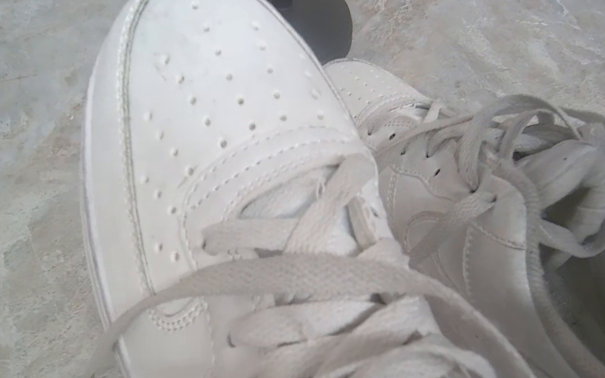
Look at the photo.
In camera coordinates, the point at (x=242, y=60) has a depth of 0.14 meters.
Of the pair the point at (x=548, y=262) and the point at (x=290, y=184), the one farther out is the point at (x=548, y=262).
The depth of the point at (x=73, y=245) is 0.27 meters.
As the crow flies, the point at (x=263, y=222) to the point at (x=242, y=60) is 0.05 meters.
